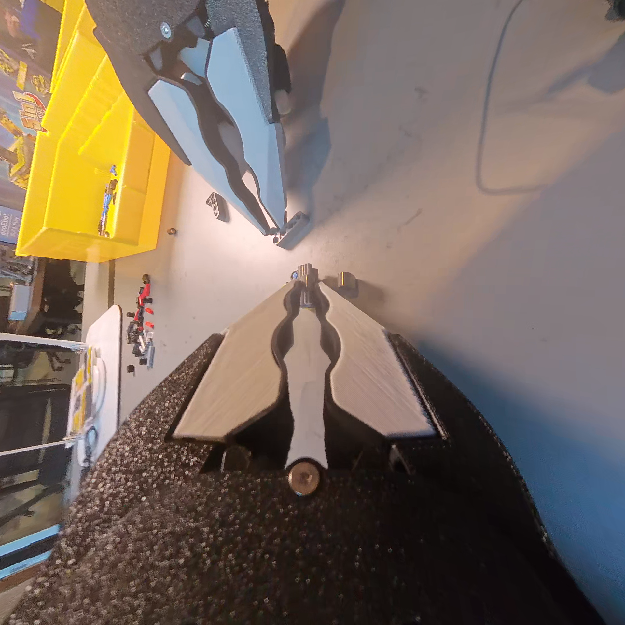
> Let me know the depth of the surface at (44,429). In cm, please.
Maybe 167.5 centimetres.
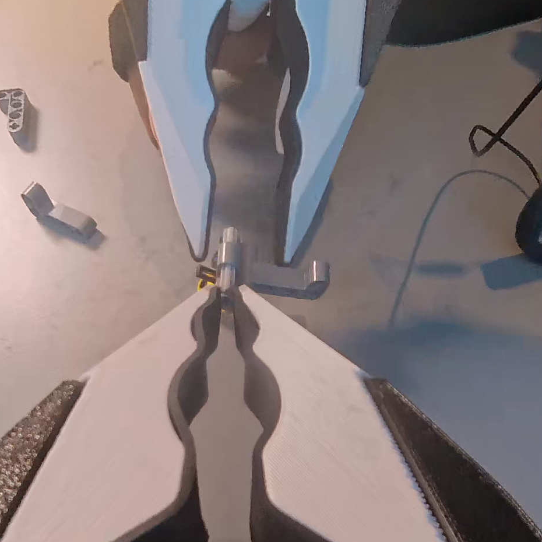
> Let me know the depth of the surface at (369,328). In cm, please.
Maybe 18.8 centimetres.
